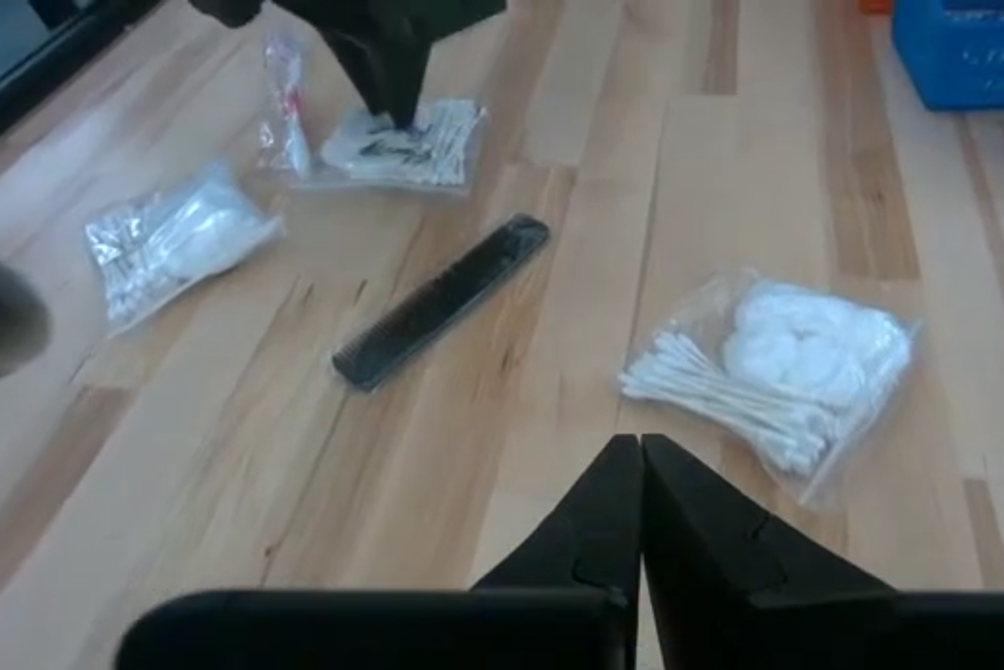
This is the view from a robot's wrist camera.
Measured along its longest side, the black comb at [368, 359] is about 13 cm.
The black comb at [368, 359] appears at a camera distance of 29 cm.
